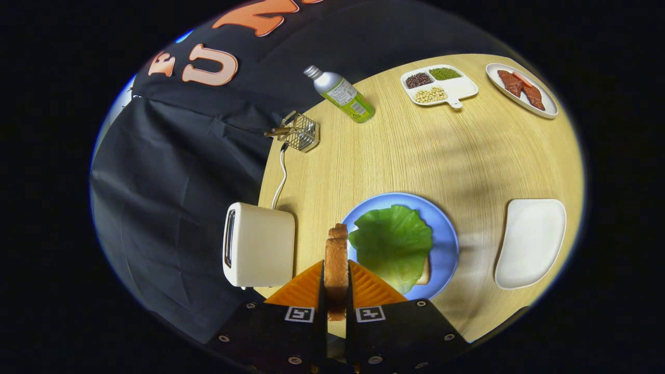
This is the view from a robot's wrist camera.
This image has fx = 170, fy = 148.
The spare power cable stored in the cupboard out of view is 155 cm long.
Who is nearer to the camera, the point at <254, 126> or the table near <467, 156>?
table near <467, 156>
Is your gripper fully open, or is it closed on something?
Closed on a slice of bread.
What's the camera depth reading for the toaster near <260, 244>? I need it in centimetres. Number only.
33.1
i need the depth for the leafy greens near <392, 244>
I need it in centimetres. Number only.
22.7
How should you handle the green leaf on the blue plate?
Gently, so it doesn't tear.
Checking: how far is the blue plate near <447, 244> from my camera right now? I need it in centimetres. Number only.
17.9
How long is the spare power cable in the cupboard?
155 cm
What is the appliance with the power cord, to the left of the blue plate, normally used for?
It is used for browning slices of bread with heat.
